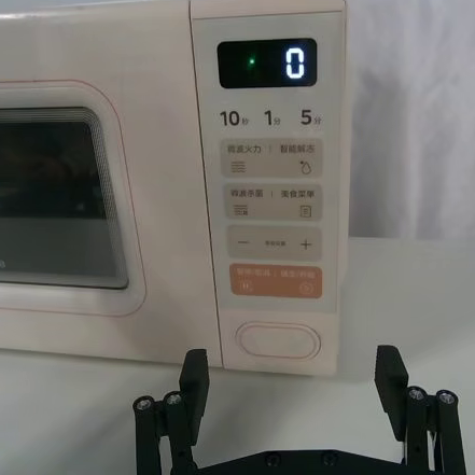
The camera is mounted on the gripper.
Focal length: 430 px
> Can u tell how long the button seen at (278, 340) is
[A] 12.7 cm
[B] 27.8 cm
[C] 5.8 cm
[C]
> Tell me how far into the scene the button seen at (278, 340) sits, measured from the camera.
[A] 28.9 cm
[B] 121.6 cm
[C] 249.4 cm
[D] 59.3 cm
[A]
